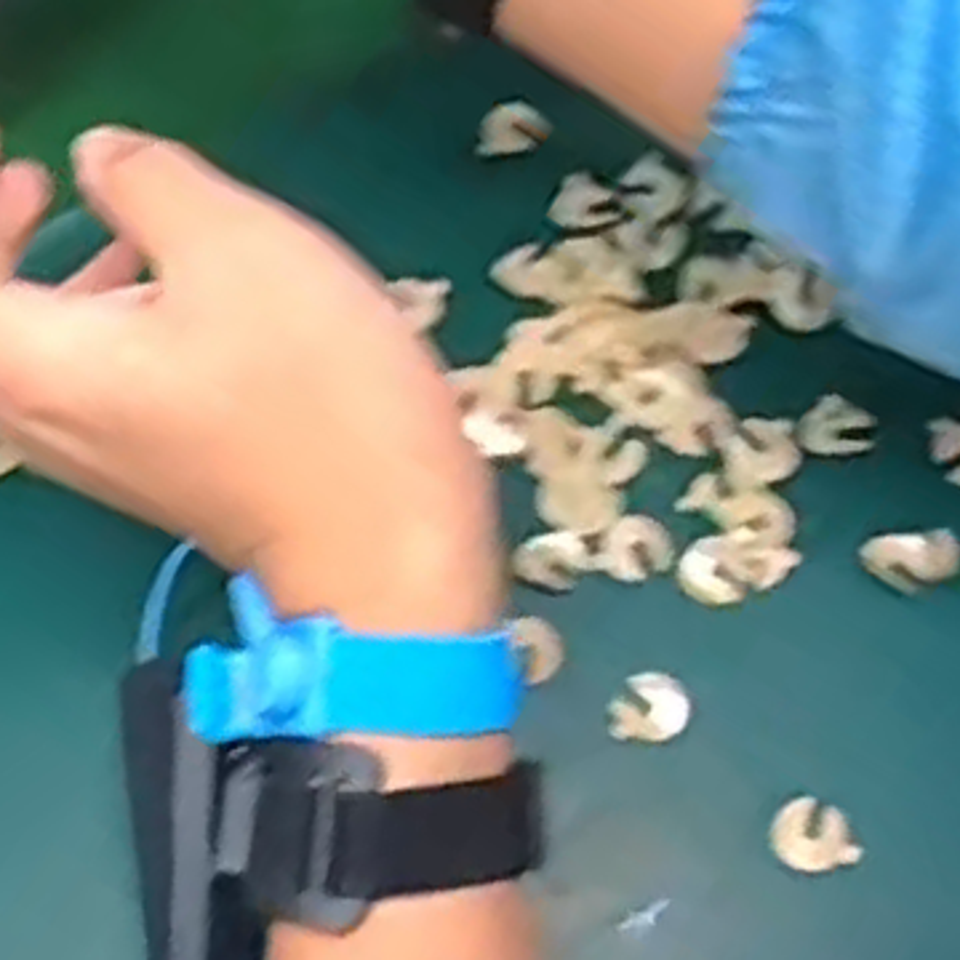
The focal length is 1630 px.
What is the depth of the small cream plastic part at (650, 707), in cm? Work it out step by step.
Endpoints: (607, 707), (692, 707)
True size ≈ 2.2 cm
Size in the image = 692 - 607 = 85 px
Distance from the camera = focal length * true size / size in the image = 1630 * 2.2 / 85 = 42.2 cm
